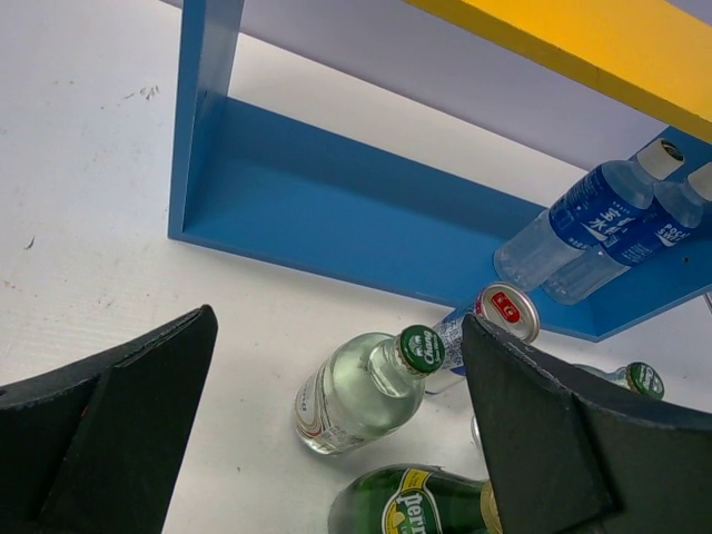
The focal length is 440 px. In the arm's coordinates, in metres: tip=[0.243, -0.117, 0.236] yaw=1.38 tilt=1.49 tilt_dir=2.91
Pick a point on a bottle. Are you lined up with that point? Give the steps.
Bottle: at (364, 394)
Going straight down, the gripper lands at: (224, 449)
Error right in the picture ≈ 0.057 m
Error up in the picture ≈ 0.013 m
Picture right, in the arm's axes = (cos(yaw), sin(yaw)) = (cos(1.38), sin(1.38)) = (0.190, 0.982)
Picture up, in the arm's axes = (-sin(yaw), cos(yaw)) = (-0.982, 0.190)
Move = error right × picture right + error up × picture up = 0.057 × (0.190, 0.982) + 0.013 × (-0.982, 0.190) = (-0.002, 0.058) m
Target = tip + move = (0.243, -0.117) + (-0.002, 0.058) = (0.241, -0.059) m
Length of the move = √((-0.002)² + 0.058²) = 0.058 m
Lined up (within 0.02 m)? 0.058 ≥ 0.02, so no
